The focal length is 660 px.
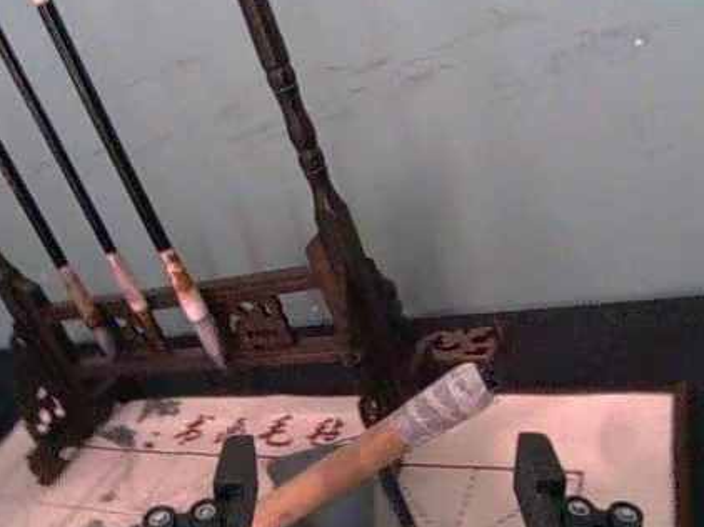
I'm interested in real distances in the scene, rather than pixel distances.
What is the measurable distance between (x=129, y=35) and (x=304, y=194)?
0.536 feet

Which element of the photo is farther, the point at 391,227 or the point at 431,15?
the point at 391,227

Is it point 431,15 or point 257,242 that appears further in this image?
point 257,242

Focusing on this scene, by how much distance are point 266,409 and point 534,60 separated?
0.27m

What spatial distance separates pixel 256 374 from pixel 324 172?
21.0cm

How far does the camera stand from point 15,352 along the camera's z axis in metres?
0.44

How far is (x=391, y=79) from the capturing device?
0.40m

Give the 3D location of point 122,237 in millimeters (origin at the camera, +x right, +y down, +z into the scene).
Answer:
(-195, -22, 560)

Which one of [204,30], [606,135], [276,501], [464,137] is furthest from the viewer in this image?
[204,30]

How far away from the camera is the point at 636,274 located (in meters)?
0.40

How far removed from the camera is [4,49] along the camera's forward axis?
1.091 feet

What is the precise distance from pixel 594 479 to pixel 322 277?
159 millimetres

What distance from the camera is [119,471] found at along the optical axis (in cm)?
43.4

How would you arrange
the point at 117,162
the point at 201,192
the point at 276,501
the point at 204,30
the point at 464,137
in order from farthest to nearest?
the point at 201,192, the point at 204,30, the point at 464,137, the point at 117,162, the point at 276,501

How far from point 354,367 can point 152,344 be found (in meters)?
0.16

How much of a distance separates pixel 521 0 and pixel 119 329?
31.3cm

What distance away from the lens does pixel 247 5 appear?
28.2 centimetres

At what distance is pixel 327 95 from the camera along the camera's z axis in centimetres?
41.8

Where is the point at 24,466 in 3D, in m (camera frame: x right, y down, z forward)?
(-0.239, 0.148, 0.480)

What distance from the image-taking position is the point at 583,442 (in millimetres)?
316

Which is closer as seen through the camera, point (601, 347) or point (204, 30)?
point (601, 347)

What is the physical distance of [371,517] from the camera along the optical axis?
0.24 meters

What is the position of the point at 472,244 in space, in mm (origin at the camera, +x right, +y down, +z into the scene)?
(80, -13, 434)
